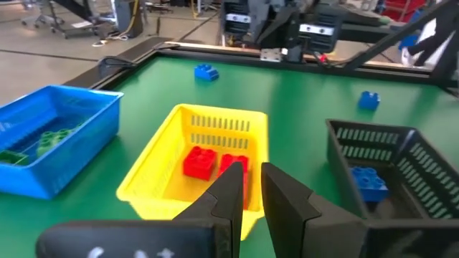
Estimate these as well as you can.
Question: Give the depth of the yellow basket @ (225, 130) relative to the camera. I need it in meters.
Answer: 0.300

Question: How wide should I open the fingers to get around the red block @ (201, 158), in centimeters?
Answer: 3.3

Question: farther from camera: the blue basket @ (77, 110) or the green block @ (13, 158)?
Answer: blue basket

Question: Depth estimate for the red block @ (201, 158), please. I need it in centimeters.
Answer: 26.9

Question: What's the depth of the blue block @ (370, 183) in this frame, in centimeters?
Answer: 24.9

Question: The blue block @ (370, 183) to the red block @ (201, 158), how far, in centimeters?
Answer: 18.7

